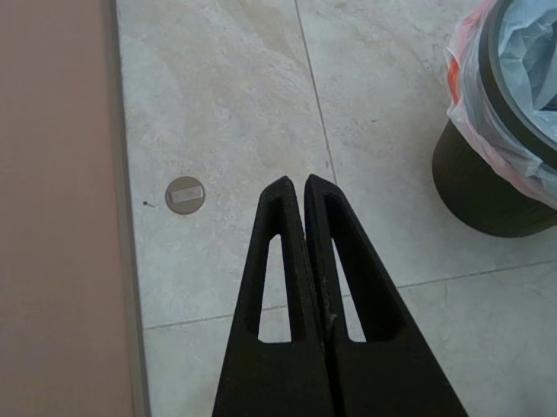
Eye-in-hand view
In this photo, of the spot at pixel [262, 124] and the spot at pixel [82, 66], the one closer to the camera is the spot at pixel [82, 66].
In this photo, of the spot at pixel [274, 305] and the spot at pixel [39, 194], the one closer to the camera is the spot at pixel [39, 194].
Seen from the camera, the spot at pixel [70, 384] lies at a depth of 430 millimetres.
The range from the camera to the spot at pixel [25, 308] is 376 millimetres.
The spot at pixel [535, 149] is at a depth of 438 millimetres.
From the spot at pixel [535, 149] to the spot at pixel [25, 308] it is 444 millimetres.
